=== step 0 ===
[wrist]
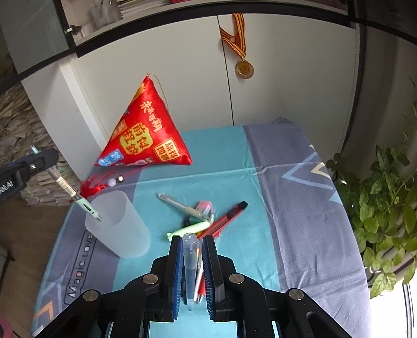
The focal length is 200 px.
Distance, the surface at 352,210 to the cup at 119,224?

Roughly 0.634 metres

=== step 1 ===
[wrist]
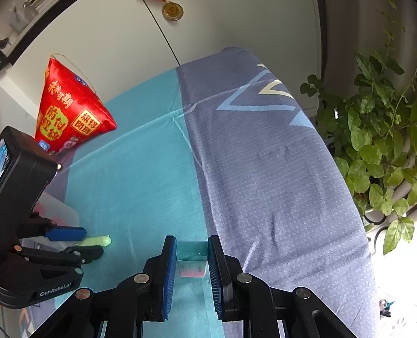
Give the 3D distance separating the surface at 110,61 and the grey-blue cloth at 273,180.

Roughly 0.607 metres

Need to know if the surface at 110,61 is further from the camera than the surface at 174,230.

Yes

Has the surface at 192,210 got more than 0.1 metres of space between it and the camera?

Yes

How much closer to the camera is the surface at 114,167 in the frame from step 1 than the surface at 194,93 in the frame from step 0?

0.382 metres

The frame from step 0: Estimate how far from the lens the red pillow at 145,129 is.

Roughly 0.369 metres

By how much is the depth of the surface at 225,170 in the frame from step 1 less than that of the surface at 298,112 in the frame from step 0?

0.481 metres

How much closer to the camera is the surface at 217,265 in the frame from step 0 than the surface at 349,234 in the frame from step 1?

0.053 metres

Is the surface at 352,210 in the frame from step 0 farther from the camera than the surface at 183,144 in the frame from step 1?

Yes

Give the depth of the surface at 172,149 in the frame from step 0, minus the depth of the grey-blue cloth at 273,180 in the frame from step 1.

0.208 metres

